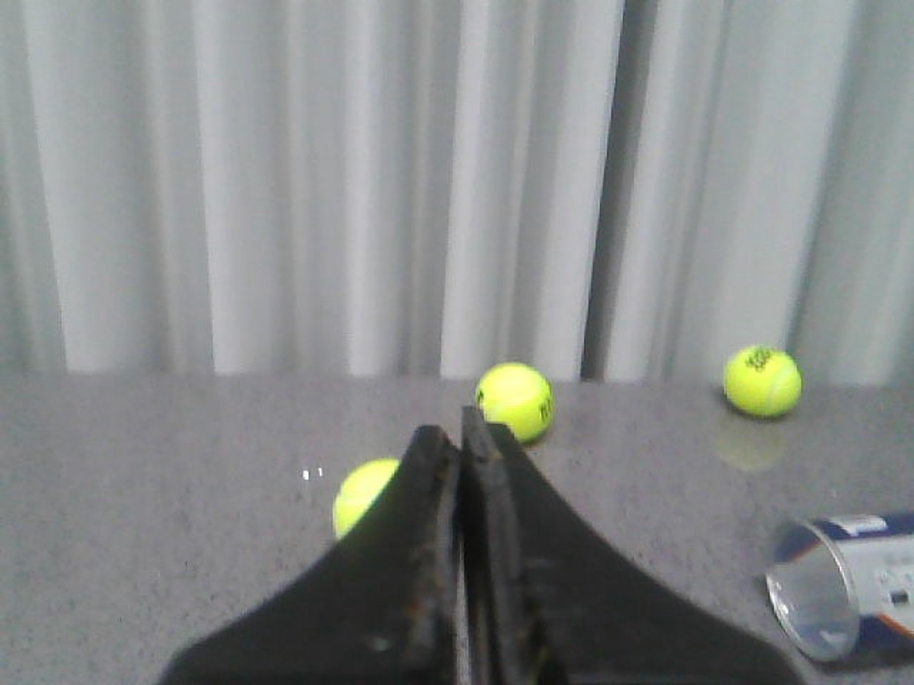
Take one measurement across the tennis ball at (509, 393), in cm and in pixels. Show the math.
Real size ≈ 6.9 cm
Edge pixels: (482, 377), (551, 420)
Size in the image = √((551 − 482)² + (420 − 377)²) = 81 px
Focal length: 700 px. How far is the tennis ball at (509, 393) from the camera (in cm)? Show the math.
Depth = focal length × real size ÷ size in the image = 700 × 6.9 ÷ 81 = 59.6 cm
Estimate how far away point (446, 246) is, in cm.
69.5
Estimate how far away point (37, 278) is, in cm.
67.7
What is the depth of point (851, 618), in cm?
36.6
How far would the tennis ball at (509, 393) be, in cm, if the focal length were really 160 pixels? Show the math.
Depth = focal length × real size ÷ size in the image = 160 × 6.9 ÷ 81 = 13.6 cm
